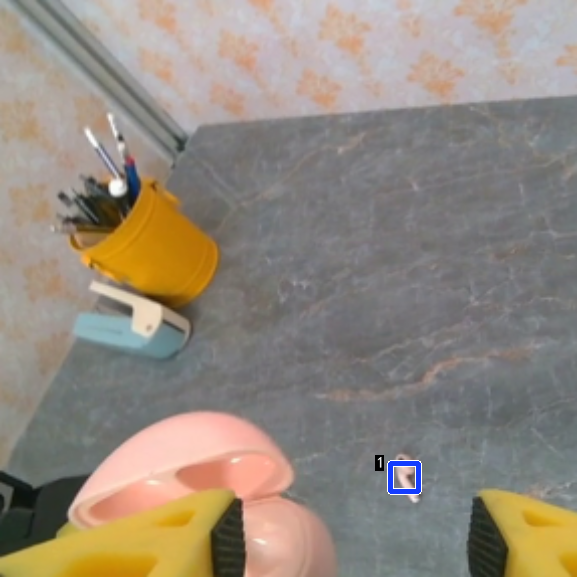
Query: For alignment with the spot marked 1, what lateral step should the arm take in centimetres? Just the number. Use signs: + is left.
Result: -3.4
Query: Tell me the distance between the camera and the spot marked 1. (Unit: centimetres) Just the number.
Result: 38.7
